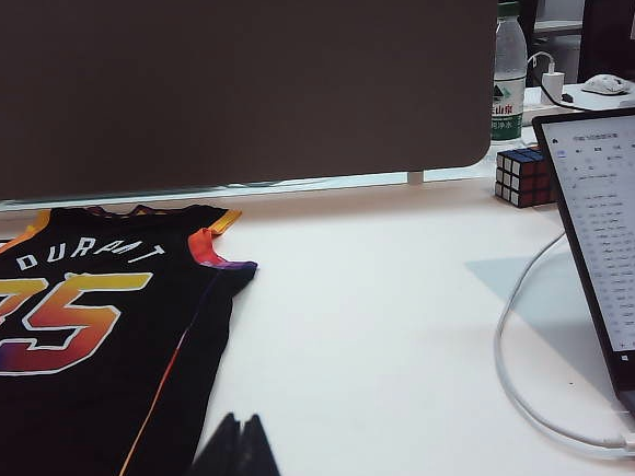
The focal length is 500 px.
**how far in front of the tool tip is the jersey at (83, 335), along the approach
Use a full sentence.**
For the fingertips to be even with the jersey at (83, 335), the arm must advance 27.3 cm.

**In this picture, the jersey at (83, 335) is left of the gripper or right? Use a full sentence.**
The jersey at (83, 335) is positioned to the gripper's left.

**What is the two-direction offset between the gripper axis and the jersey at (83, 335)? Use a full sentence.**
The sideways and vertical offset from the gripper's axis to the jersey at (83, 335) is 18.5 cm to the left and 22.5 cm down.

